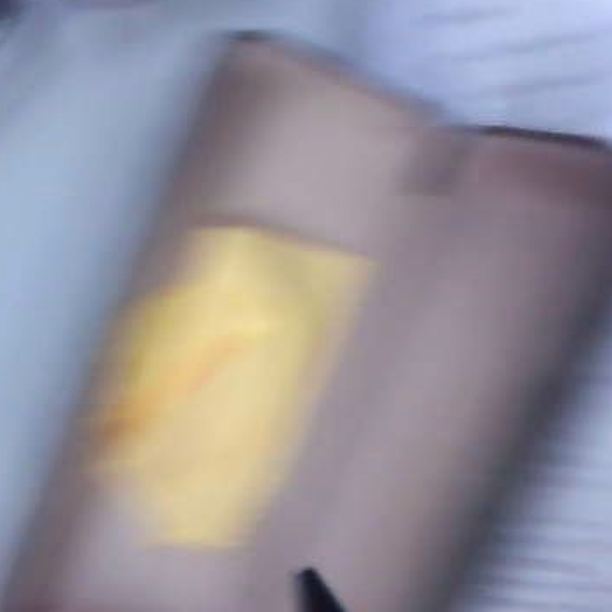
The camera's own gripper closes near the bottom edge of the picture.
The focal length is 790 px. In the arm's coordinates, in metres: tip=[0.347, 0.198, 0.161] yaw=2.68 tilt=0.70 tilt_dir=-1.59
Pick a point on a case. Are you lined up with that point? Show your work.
Case: at (340, 366)
Spot straight below the gripper: (339, 450)
Offset right in the image ≈ 0.000 m
Offset up in the image ≈ 0.022 m
Image right, in the arm's axes = (cos(yaw), sin(yaw)) = (cos(2.68), sin(2.68)) = (-0.895, 0.445)
Image up, in the arm's axes = (-sin(yaw), cos(yaw)) = (-0.445, -0.895)
Move = offset right * image right + offset up * image up = 0.000 * (-0.895, 0.445) + 0.022 * (-0.445, -0.895) = (-0.010, -0.020) m
New position = tip + move = (0.347, 0.198) + (-0.010, -0.020) = (0.337, 0.178) m
Distance to move = sqrt((-0.010)^2 + (-0.020)^2) = 0.022 m
Lined up (within 0.02 m)? 0.022 >= 0.02, so no
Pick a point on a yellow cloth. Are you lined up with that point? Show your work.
Yellow cloth: at (219, 385)
Spot straight below the gripper: (339, 450)
Offset right in the image ≈ -0.030 m
Offset up in the image ≈ 0.016 m
Image right, in the arm's axes = (cos(yaw), sin(yaw)) = (cos(2.68), sin(2.68)) = (-0.895, 0.445)
Image up, in the arm's axes = (-sin(yaw), cos(yaw)) = (-0.445, -0.895)
Move = offset right * image right + offset up * image up = -0.030 * (-0.895, 0.445) + 0.016 * (-0.445, -0.895) = (0.020, -0.028) m
New position = tip + move = (0.347, 0.198) + (0.020, -0.028) = (0.367, 0.170) m
Distance to move = sqrt(0.020^2 + (-0.028)^2) = 0.034 m
Lined up (within 0.02 m)? 0.034 >= 0.02, so no
